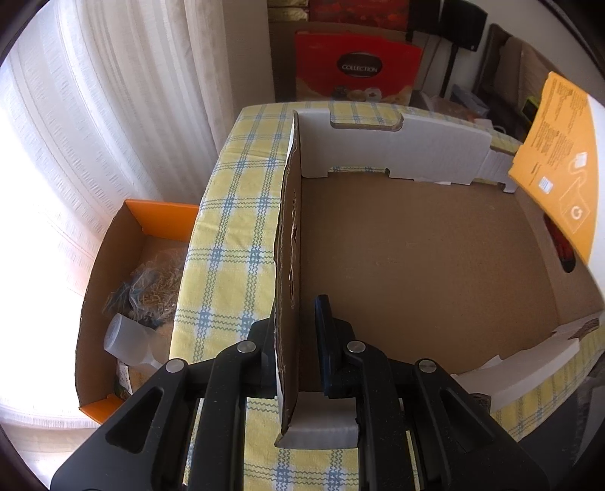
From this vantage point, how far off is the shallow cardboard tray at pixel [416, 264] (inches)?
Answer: 5.6 inches
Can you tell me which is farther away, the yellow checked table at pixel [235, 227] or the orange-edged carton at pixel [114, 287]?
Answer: the orange-edged carton
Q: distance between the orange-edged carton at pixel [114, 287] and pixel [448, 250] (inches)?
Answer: 15.3 inches
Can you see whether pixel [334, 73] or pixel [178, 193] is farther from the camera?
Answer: pixel [334, 73]
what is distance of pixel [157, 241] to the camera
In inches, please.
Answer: 12.6 inches
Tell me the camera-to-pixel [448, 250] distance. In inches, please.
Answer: 5.7 inches
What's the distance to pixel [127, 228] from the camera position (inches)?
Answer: 10.5 inches
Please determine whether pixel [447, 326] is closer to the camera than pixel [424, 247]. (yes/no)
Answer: yes
